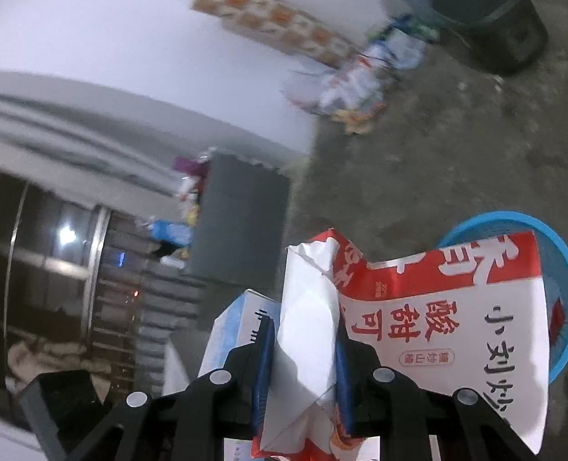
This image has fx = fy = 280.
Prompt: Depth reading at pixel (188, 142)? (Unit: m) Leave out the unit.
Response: 1.369

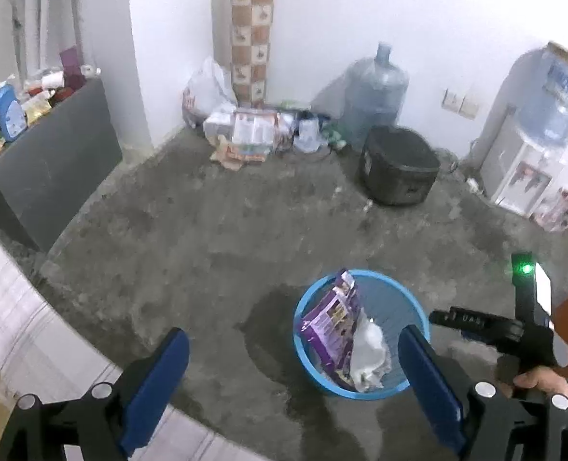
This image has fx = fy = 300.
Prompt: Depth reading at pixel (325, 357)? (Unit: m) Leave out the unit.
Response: 0.461

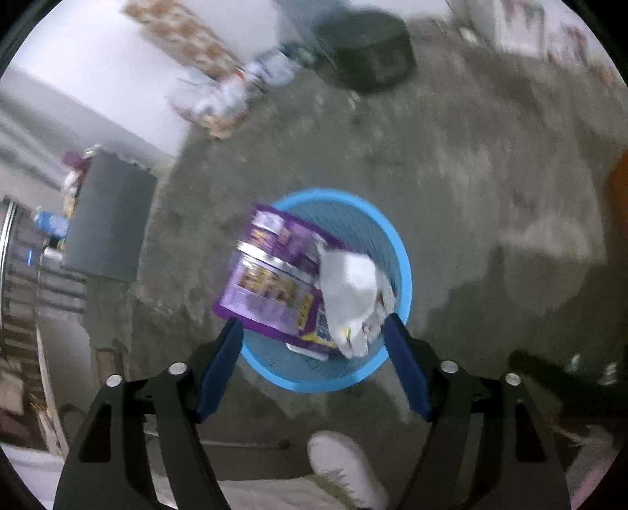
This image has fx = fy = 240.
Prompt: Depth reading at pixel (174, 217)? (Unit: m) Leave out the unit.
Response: 0.851

